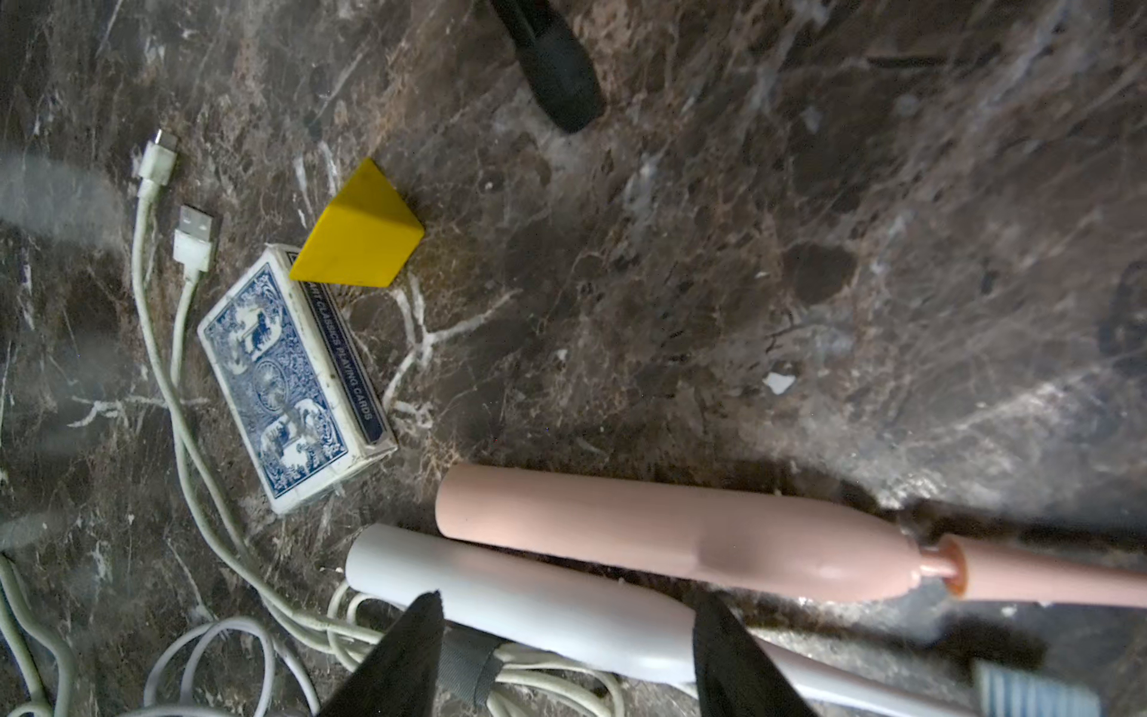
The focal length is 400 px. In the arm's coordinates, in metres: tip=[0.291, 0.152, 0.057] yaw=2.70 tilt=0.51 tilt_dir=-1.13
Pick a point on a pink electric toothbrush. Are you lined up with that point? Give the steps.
Pink electric toothbrush: pixel (770, 544)
Where the gripper would land: (607, 536)
Offset right in the image ≈ 0.044 m
Offset up in the image ≈ 0.006 m
Image right, in the arm's axes = (cos(yaw), sin(yaw)) = (cos(2.70), sin(2.70)) = (-0.904, 0.427)
Image up, in the arm's axes = (-sin(yaw), cos(yaw)) = (-0.427, -0.904)
Move = offset right × image right + offset up × image up = 0.044 × (-0.904, 0.427) + 0.006 × (-0.427, -0.904) = (-0.042, 0.013) m
New position = tip + move = (0.291, 0.152) + (-0.042, 0.013) = (0.249, 0.165) m
Distance to move = √((-0.042)² + 0.013²) = 0.044 m
Lined up (within 0.02 m)? 0.044 ≥ 0.02, so no
